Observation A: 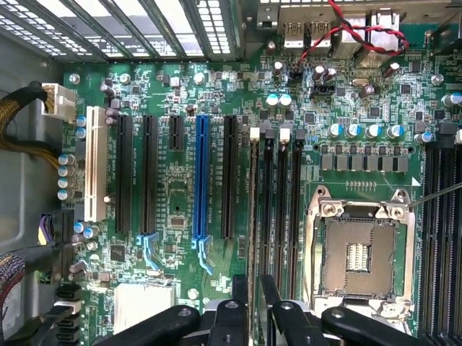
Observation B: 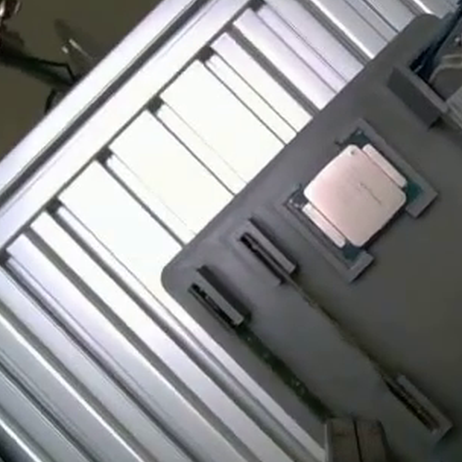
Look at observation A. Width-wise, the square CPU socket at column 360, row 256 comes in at 0.049 m.
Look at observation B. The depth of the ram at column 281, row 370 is 0.312 m.
